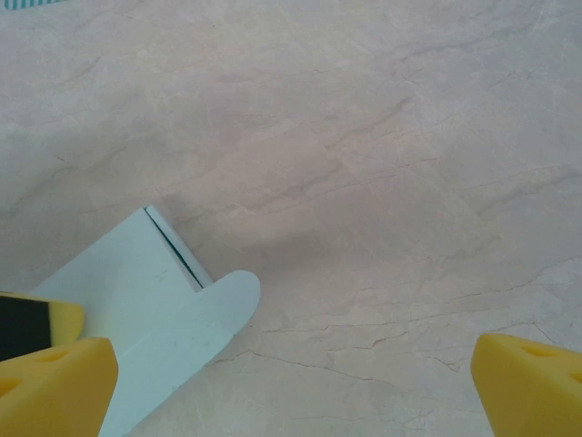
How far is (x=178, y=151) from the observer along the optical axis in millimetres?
346

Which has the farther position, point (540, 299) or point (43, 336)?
point (540, 299)

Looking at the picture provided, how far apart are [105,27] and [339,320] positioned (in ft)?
1.445

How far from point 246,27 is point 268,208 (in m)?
0.230

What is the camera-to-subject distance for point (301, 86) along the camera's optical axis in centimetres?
35.8

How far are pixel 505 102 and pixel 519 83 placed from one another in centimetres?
2.7

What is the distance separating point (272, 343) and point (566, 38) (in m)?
0.392

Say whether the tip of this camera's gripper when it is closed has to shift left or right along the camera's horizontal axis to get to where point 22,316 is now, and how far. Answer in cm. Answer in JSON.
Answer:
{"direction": "left", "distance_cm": 13.4}

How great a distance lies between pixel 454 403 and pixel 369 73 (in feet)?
0.966

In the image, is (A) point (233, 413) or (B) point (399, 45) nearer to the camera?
(A) point (233, 413)

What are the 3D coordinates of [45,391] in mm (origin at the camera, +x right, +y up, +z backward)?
(-47, -33, -69)

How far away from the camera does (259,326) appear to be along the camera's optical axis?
0.270 metres

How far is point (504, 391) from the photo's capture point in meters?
0.081

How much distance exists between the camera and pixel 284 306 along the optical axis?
0.899 ft

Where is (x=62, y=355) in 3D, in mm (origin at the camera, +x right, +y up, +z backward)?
(-51, -31, -80)

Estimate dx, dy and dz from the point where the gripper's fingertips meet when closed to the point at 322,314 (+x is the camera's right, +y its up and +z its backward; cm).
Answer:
(2.5, -3.6, -17.5)

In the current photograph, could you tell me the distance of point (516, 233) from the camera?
10.76 inches

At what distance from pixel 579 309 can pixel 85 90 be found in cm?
49.9

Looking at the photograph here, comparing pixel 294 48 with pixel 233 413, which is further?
pixel 294 48

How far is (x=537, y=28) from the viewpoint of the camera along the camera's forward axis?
0.350 metres

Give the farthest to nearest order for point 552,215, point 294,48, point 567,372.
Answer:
point 294,48
point 552,215
point 567,372

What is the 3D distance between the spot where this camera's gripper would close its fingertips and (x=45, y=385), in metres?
0.054

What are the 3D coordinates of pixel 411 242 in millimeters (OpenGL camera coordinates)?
(98, -18, -281)

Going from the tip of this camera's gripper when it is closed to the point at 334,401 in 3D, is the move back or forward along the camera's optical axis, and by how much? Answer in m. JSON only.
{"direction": "forward", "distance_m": 0.151}

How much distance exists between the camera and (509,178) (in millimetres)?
292

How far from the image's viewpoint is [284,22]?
1.307ft

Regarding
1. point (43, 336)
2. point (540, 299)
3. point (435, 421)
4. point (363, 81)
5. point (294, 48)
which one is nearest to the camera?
point (43, 336)
